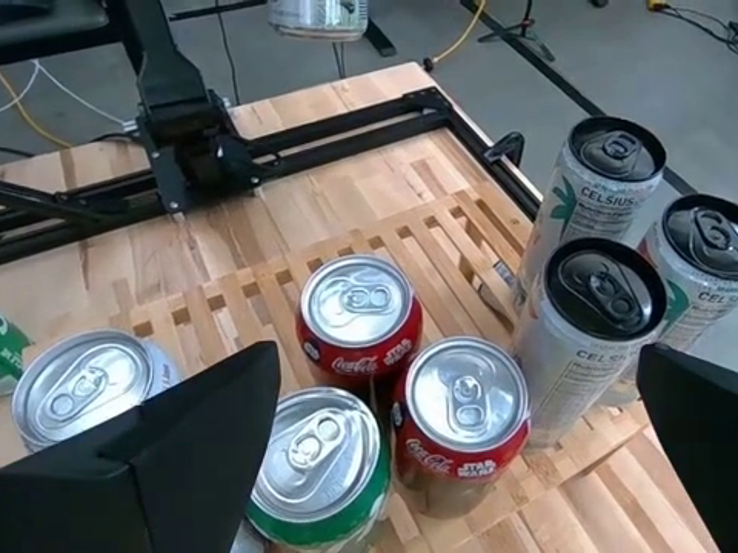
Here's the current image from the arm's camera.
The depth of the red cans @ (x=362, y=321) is 24cm.
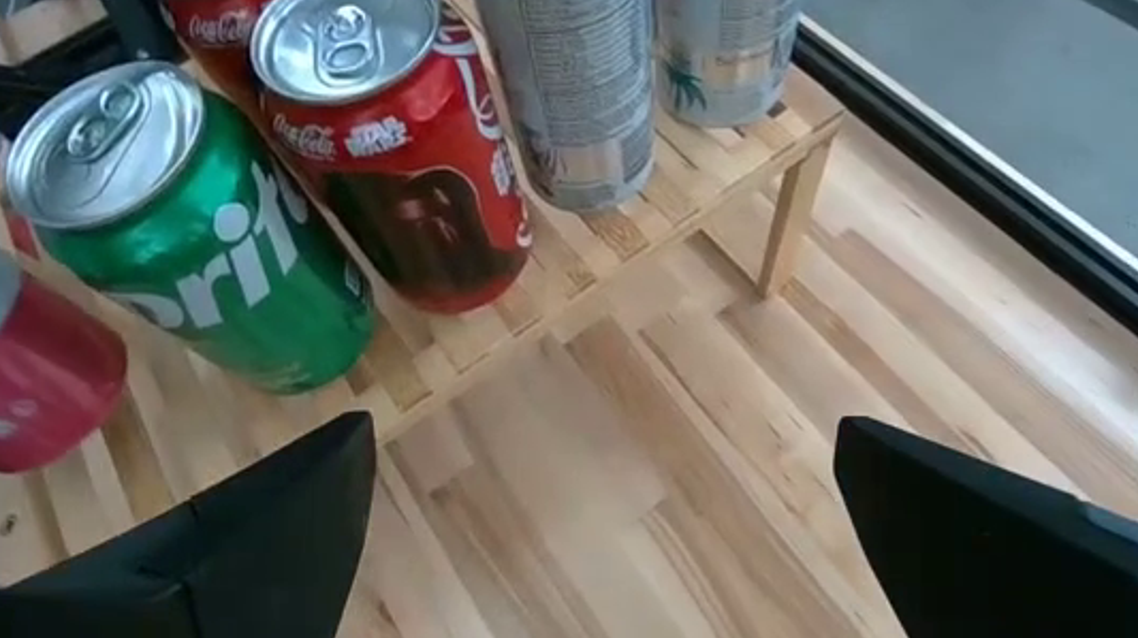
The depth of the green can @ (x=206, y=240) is 19cm.
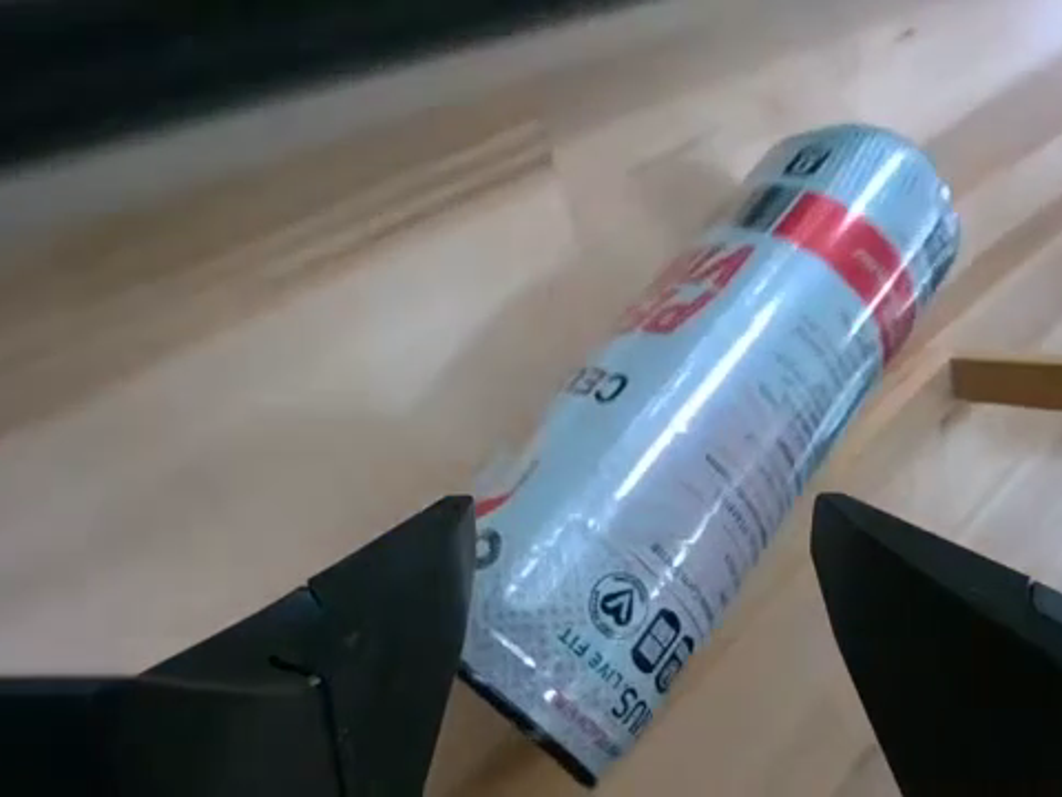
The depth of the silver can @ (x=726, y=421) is 13cm.
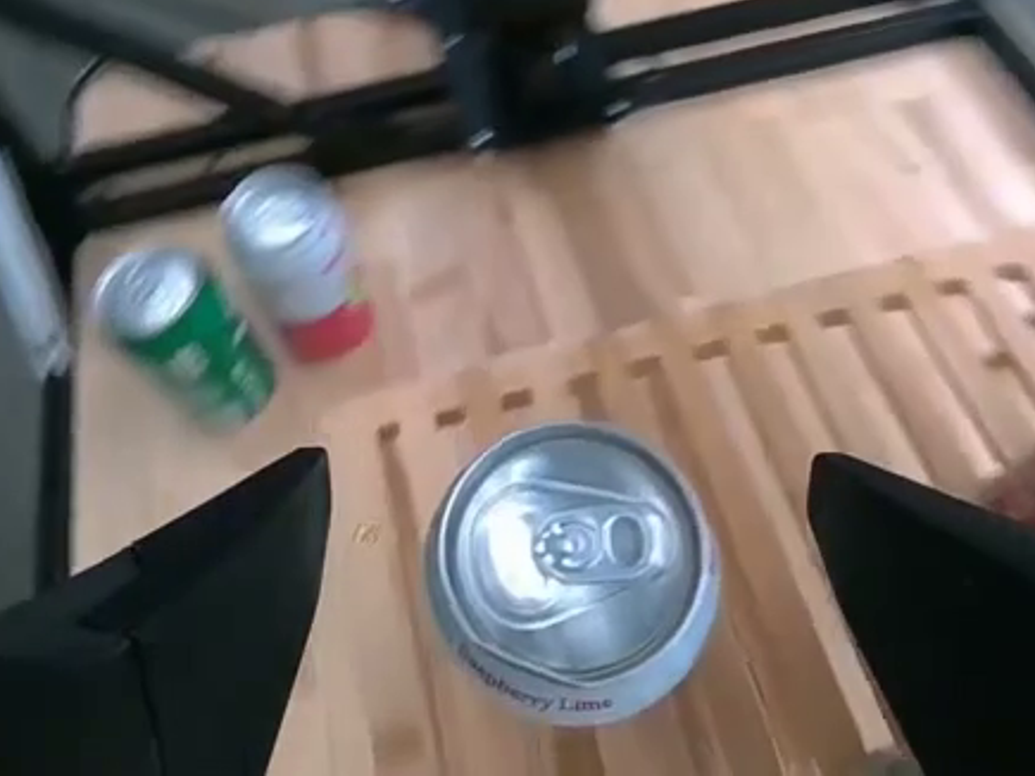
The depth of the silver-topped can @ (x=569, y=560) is 16cm.
